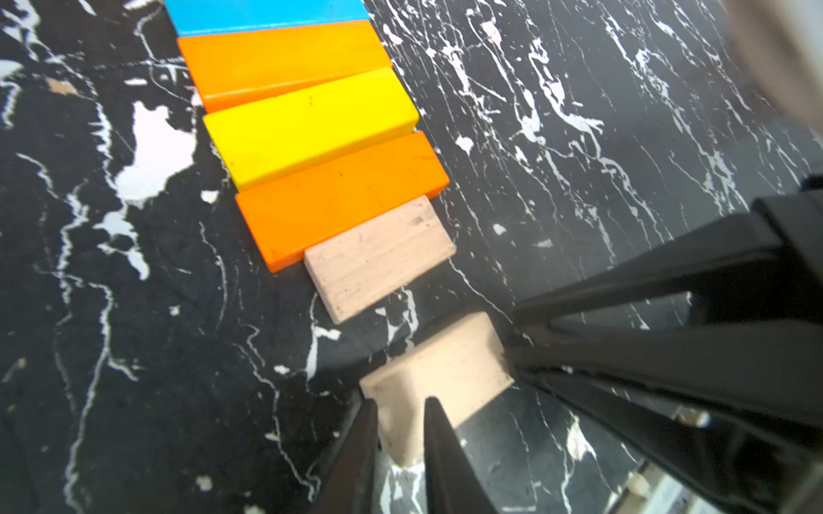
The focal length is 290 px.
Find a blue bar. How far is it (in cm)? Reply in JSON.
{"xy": [198, 16], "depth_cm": 12.1}
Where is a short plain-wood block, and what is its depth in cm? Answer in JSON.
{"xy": [381, 254], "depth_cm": 11.8}
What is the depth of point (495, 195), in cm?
16.5
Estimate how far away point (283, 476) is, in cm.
10.0
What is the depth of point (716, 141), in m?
0.269
